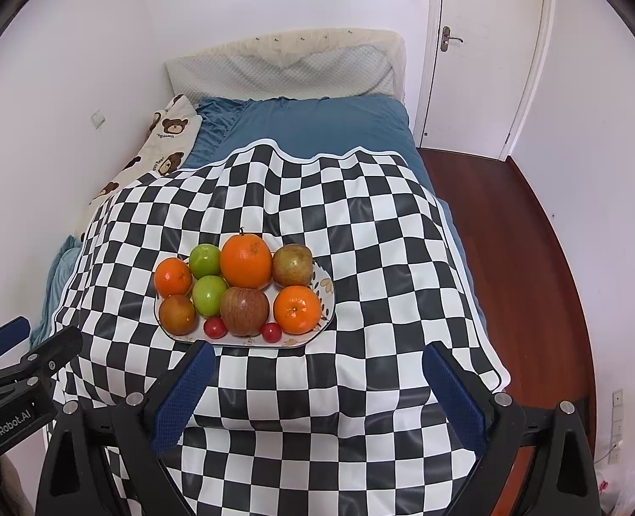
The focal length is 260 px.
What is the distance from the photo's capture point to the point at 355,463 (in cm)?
26.1

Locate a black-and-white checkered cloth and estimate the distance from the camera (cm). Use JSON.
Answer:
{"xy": [383, 278], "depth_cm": 35.0}

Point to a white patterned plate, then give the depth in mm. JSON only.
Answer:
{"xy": [326, 303], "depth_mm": 357}

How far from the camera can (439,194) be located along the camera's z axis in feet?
4.970

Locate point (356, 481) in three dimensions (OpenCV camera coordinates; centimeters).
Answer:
(5.0, 28.4, 24.1)

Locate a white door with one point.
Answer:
(477,65)

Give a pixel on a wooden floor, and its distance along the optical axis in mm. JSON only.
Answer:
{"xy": [523, 257], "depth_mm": 1222}

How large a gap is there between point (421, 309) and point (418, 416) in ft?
0.474

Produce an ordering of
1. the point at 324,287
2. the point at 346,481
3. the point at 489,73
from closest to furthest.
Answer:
the point at 346,481 < the point at 324,287 < the point at 489,73

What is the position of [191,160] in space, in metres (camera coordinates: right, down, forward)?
(-0.607, -0.477, 1.106)

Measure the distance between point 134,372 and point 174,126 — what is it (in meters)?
1.325

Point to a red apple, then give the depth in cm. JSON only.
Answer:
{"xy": [245, 311], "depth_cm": 30.4}

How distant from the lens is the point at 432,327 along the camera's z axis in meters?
0.298

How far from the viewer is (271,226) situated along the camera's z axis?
417 millimetres

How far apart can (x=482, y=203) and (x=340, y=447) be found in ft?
5.622

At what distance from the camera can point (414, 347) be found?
285mm

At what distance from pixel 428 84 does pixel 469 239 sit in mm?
1043

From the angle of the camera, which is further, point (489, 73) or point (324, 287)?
point (489, 73)

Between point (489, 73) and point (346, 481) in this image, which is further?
point (489, 73)

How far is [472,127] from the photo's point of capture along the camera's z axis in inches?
60.24

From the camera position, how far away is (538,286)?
3.637 feet

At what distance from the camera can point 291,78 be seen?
4.241 ft
